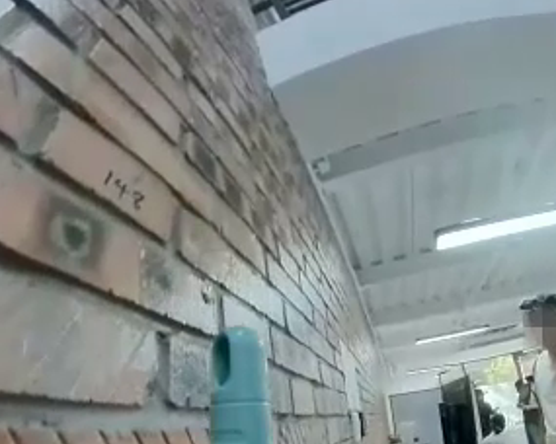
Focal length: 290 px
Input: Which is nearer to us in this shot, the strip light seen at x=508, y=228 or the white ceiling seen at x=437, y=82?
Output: white ceiling
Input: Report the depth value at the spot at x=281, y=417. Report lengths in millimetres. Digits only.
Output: 293
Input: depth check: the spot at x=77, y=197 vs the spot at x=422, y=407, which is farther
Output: spot at x=422, y=407
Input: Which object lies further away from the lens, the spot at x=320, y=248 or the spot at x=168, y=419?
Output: spot at x=320, y=248
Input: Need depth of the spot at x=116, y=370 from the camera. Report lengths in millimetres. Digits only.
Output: 127
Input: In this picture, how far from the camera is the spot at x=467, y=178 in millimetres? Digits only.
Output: 2084
